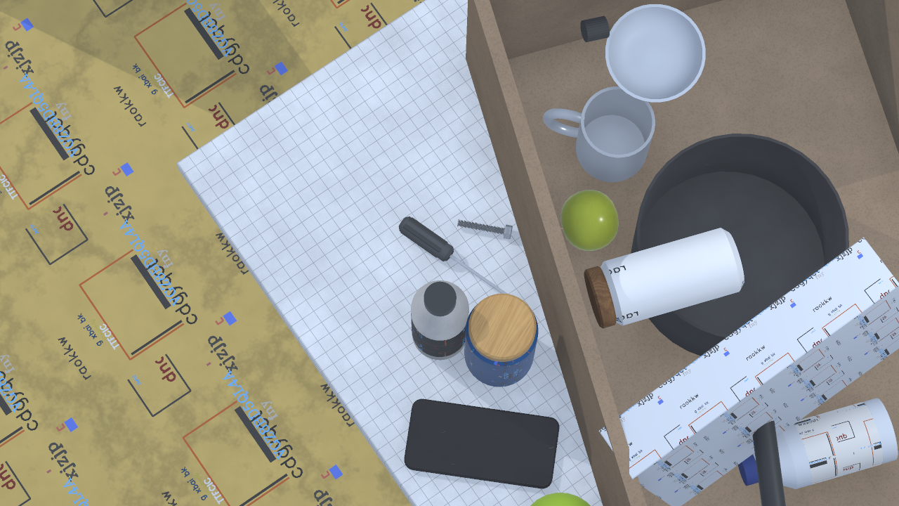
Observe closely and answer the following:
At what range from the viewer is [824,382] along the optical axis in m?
2.244

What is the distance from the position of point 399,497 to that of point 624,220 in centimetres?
98.5

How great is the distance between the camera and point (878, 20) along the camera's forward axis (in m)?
2.381

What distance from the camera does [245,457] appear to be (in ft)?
10.899

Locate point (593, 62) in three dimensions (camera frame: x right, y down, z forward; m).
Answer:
(0.145, -0.191, 2.466)

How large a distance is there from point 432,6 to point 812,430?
0.575 m

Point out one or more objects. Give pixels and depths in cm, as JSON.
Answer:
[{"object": "jar", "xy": [500, 340], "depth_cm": 226.9}, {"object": "pot", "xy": [767, 231], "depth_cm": 242.1}]

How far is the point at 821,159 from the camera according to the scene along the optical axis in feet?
8.016

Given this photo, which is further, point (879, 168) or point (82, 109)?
point (82, 109)

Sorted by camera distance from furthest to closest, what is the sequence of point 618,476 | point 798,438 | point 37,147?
point 37,147 > point 798,438 > point 618,476

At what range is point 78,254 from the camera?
3.389 m

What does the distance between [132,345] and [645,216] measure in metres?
1.140

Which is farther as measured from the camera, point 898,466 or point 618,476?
point 898,466

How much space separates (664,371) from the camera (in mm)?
2391

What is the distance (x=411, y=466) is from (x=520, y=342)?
185mm

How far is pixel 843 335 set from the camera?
84.63 inches

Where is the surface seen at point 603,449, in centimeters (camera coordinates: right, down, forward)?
(14.0, 17.8, 222.4)

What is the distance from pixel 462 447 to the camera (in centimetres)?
236.6
